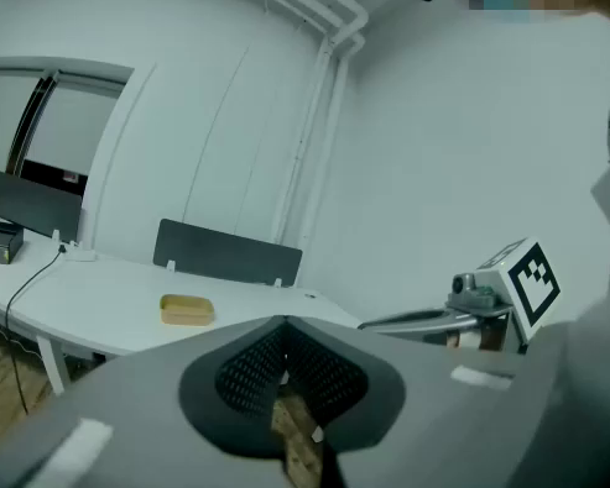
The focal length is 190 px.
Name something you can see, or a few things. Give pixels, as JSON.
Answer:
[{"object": "container", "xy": [187, 310]}]

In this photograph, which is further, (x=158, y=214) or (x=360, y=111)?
(x=360, y=111)

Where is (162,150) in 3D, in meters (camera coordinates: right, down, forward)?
(-0.745, -0.488, 0.741)

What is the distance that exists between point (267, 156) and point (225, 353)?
1191mm

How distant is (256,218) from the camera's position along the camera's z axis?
1105 millimetres

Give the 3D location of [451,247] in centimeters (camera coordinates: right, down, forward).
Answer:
(60.9, 2.7, 69.1)

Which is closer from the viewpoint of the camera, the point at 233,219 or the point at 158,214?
the point at 158,214

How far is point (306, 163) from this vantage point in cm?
122.2

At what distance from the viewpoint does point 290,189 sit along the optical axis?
43.13 inches

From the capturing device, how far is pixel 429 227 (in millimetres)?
777

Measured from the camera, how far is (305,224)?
47.71 inches

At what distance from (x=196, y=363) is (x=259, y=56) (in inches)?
63.12

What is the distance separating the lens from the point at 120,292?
45.6 centimetres

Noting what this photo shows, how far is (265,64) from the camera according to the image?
0.93m

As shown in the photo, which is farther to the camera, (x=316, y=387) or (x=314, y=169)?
(x=314, y=169)

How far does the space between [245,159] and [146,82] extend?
30.24 inches

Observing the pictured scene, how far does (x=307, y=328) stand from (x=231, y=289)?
865 millimetres

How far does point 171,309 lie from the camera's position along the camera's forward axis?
513mm
